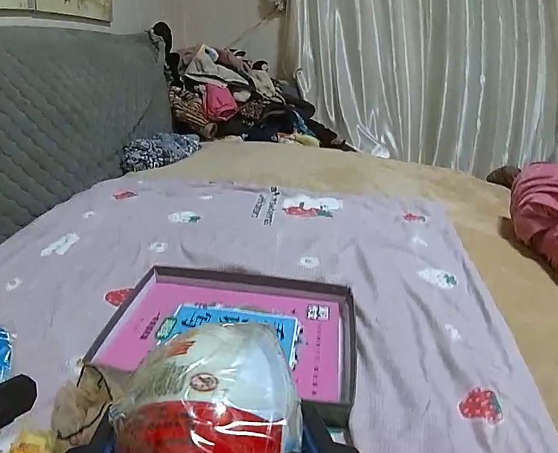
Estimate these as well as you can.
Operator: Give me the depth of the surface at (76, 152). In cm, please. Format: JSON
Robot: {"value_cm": 109.6}
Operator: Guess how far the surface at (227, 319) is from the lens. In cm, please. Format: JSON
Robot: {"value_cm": 50.7}
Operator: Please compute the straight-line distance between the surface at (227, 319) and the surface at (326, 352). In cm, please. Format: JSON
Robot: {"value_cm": 14.4}
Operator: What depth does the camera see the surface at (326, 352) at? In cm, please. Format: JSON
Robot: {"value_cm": 45.6}
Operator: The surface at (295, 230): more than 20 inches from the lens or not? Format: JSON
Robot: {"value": true}
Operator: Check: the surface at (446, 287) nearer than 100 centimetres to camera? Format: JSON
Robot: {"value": true}
